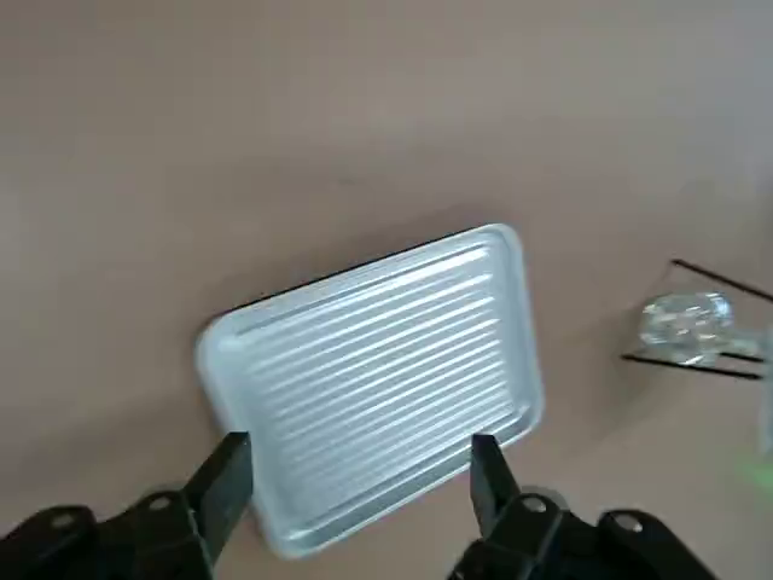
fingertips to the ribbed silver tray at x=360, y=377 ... 8 inches
